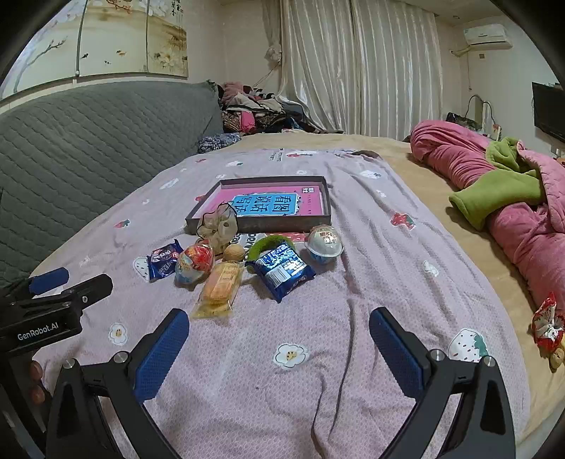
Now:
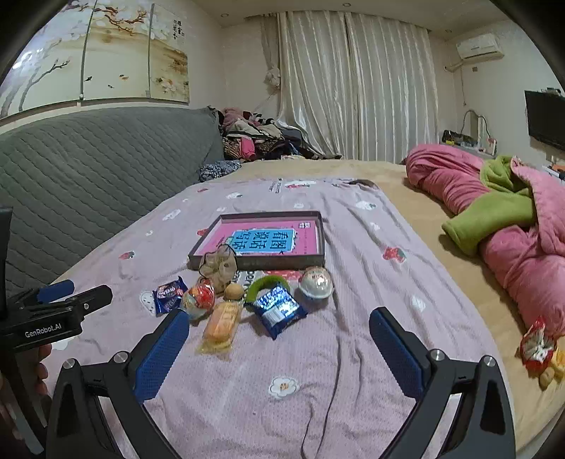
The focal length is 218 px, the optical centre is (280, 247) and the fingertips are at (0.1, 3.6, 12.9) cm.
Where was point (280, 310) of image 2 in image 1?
[285, 269]
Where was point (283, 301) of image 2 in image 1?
[288, 260]
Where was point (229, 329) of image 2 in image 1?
[228, 290]
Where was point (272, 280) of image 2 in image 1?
[276, 240]
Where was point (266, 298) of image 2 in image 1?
[270, 256]
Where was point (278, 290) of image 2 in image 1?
[282, 248]
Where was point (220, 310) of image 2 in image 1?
[219, 271]
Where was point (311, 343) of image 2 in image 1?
[320, 306]
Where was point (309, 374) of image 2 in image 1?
[319, 341]
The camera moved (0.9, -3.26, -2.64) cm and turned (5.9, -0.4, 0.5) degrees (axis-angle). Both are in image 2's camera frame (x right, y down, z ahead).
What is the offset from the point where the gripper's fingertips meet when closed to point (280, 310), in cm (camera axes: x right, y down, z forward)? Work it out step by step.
Match in image 1: (285, 269)
Lens distortion: too large to triangulate
Depth by eye ≈ 29.7 cm
Right of the camera ≈ 0.0 cm
Down from the camera ≈ 9.0 cm
From the fingertips = (right, down, depth) - fingertips = (0.0, 9.0, 29.7) - (0.1, 3.6, 12.9) = (-0.1, 5.4, 16.8) cm
Between the fingers? no
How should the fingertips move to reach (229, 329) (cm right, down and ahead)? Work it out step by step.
Match in image 1: (228, 290)
Lens distortion: too large to triangulate
Depth by eye ≈ 27.1 cm
Right of the camera ≈ -6.9 cm
Down from the camera ≈ 11.0 cm
From the fingertips = (right, down, depth) - fingertips = (-6.9, 11.0, 27.1) - (0.1, 3.6, 12.9) = (-7.0, 7.4, 14.2) cm
Between the fingers? no
